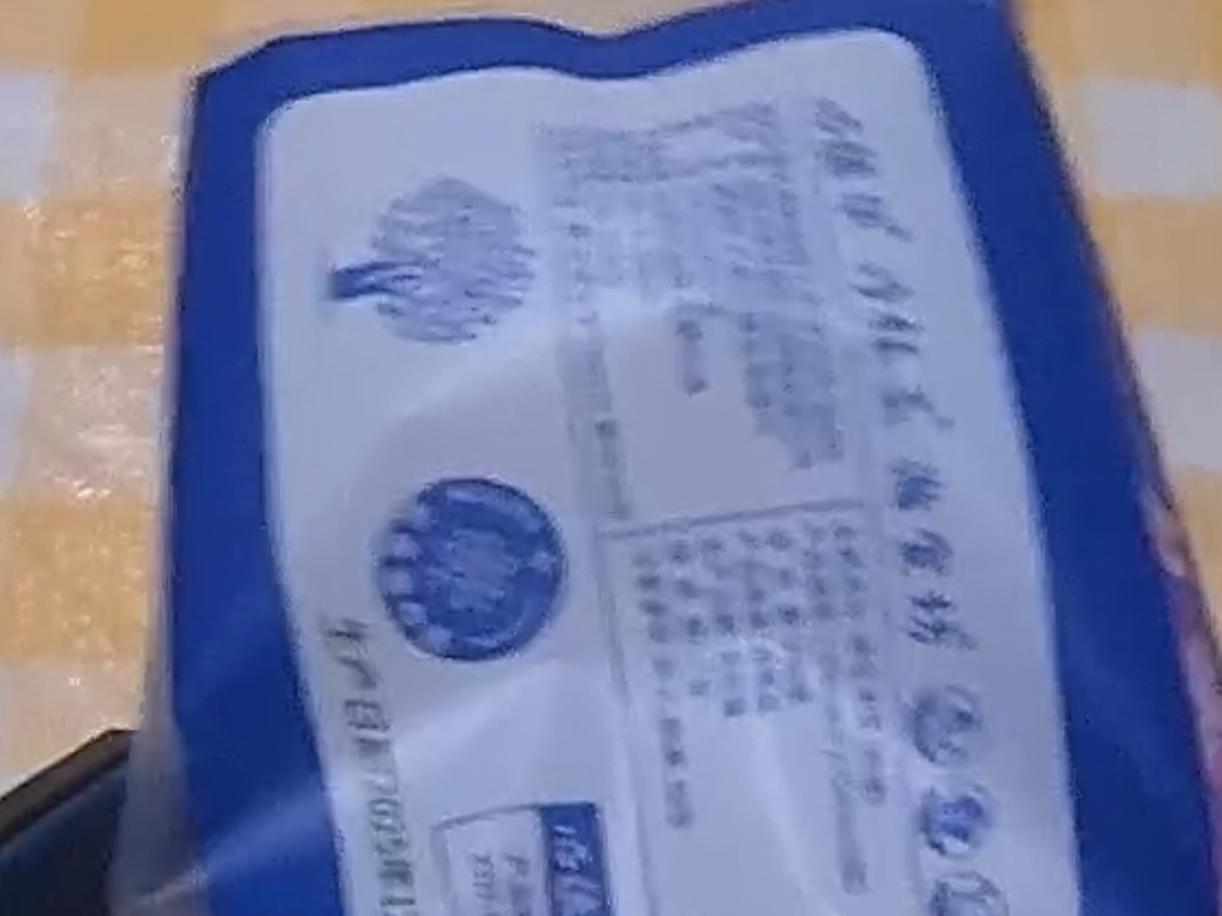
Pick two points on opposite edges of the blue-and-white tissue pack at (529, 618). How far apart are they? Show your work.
Actual size ~ 8.6 cm
Opposite edges: (163, 653), (1184, 558)
Size in the image = sqrt((1184 - 163)**2 + (653 - 558)**2) = 1025 px
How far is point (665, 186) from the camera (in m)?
0.146
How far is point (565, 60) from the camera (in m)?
0.153
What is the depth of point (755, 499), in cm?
13.3
